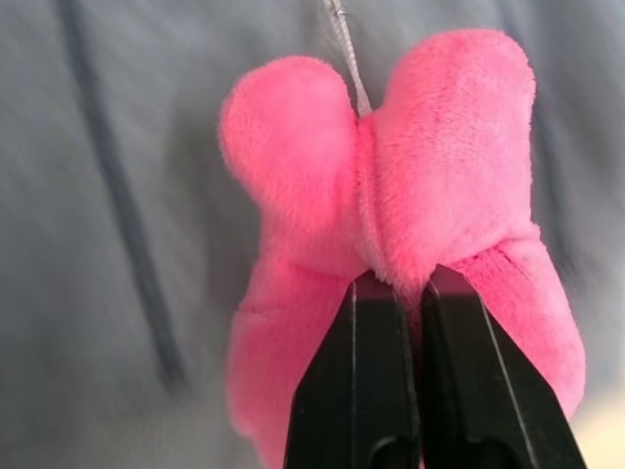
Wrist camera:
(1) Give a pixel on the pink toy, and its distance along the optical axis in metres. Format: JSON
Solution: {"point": [394, 218], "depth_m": 0.085}
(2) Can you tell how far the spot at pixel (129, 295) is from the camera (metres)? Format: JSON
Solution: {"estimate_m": 0.122}
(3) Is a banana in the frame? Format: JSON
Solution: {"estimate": false}
